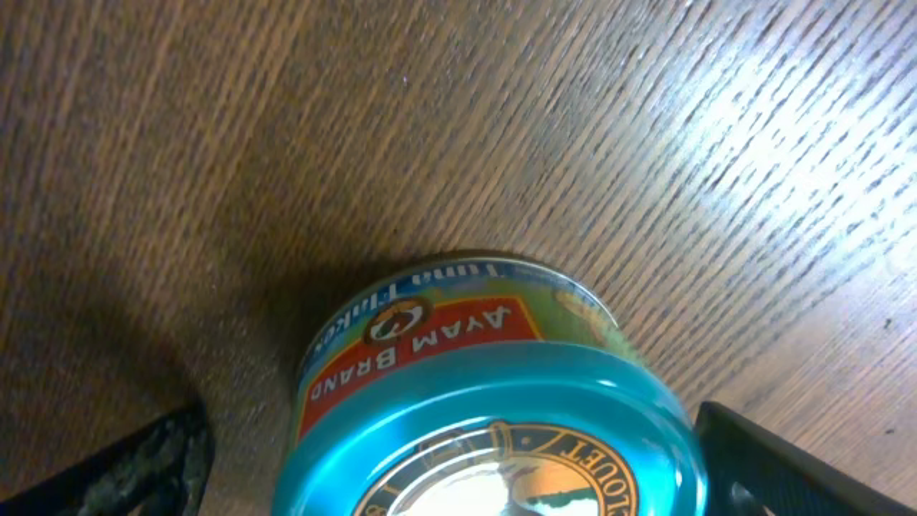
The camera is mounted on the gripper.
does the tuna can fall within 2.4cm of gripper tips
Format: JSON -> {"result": false}
